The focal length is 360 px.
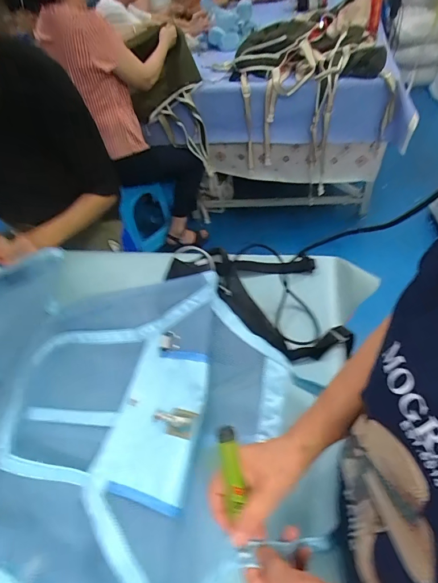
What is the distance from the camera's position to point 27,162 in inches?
46.15

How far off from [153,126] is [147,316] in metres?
1.230

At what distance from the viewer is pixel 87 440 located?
50.8 cm

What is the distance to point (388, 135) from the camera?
1.431 meters

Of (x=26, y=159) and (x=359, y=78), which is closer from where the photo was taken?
(x=26, y=159)

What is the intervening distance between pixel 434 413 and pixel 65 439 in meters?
0.485

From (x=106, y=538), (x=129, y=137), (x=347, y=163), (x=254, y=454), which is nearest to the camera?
(x=254, y=454)

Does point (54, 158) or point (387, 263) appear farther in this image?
point (387, 263)

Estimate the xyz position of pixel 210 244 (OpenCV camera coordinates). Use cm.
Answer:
(-4.5, -25.7, 192.3)

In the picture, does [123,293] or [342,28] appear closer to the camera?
[123,293]

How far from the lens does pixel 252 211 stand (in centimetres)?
191.4

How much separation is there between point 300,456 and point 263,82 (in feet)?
5.007

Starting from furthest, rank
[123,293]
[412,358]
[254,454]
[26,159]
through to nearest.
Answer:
1. [26,159]
2. [123,293]
3. [254,454]
4. [412,358]

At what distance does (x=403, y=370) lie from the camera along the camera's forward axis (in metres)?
0.235

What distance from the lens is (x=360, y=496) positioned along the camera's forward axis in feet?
0.980

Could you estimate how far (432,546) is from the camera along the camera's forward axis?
0.666ft

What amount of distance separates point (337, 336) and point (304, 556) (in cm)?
32.1

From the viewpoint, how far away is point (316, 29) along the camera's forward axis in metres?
1.475

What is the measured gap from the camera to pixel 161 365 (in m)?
0.539

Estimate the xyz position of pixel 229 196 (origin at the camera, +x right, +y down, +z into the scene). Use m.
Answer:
(0.058, -0.518, 1.942)

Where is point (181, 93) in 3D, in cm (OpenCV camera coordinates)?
(-16.2, -85.0, 152.4)

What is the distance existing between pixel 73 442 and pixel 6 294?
0.352 m

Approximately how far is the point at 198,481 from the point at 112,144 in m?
1.205
